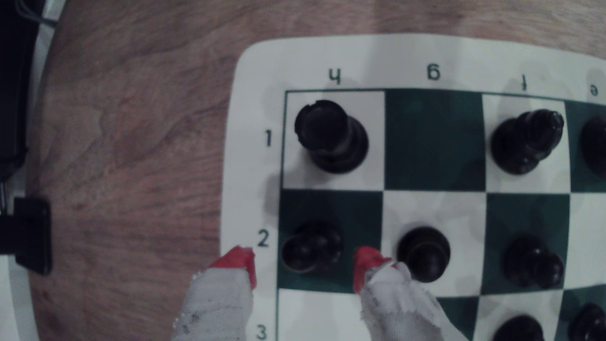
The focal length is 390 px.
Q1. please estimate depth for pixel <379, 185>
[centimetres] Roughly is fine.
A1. It's roughly 14 cm from the lens.

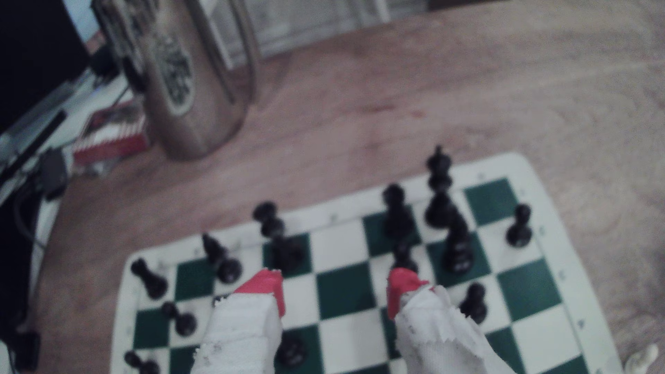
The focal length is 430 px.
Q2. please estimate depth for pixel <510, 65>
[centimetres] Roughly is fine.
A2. It's roughly 41 cm from the lens.

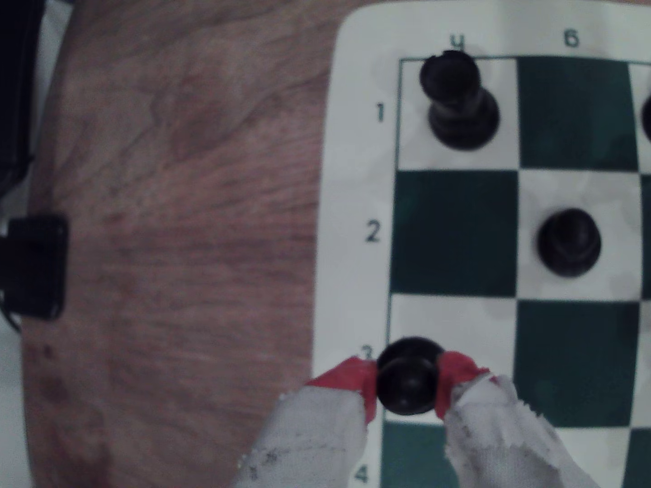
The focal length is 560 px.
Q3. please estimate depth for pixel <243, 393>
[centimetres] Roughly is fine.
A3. It's roughly 18 cm from the lens.

